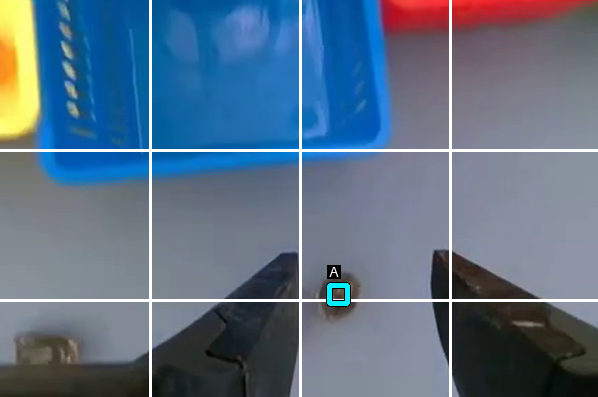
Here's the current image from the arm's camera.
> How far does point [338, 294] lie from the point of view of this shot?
Somewhere near 0.193 m.
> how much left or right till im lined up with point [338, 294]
Looks like 0.003 m left.
